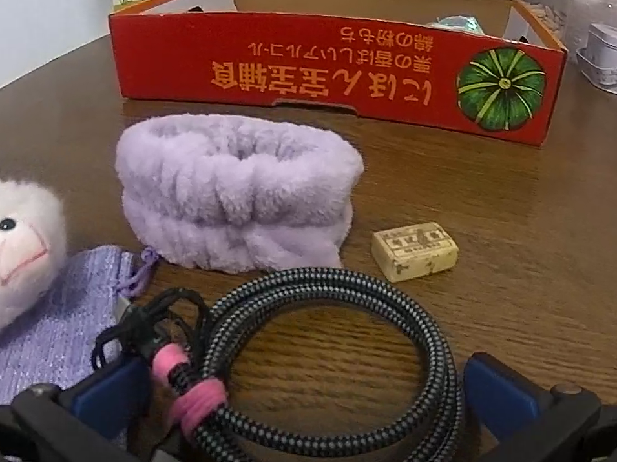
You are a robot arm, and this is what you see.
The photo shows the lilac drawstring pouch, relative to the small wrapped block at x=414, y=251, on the left.
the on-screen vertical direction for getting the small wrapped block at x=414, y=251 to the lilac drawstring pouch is down
